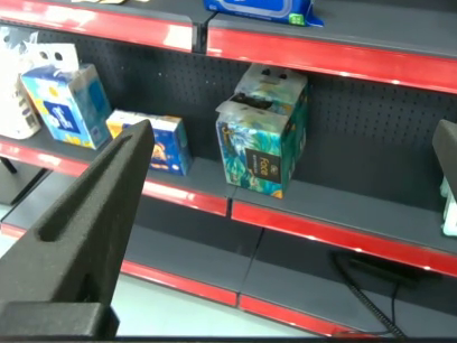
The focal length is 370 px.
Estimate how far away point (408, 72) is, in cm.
45.7
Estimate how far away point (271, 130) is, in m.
0.647
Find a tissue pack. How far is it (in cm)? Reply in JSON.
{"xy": [65, 92], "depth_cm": 74.1}
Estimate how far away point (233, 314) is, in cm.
96.3
